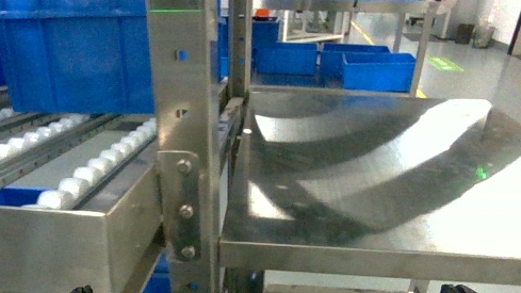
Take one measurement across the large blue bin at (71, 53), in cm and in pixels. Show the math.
Actual span ≈ 15.8 cm
Edges: (71, 15), (71, 111)
Apparent span = 111 - 15 = 96 px
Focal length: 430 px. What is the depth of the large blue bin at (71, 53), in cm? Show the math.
Depth = focal length · actual span / apparent span = 430 · 15.8 / 96 = 70.8 cm
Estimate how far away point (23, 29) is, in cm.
71.5
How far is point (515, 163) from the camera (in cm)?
67.9
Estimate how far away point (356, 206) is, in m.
0.56
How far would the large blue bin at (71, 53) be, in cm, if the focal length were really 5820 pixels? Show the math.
Depth = focal length · actual span / apparent span = 5820 · 15.8 / 96 = 957.9 cm
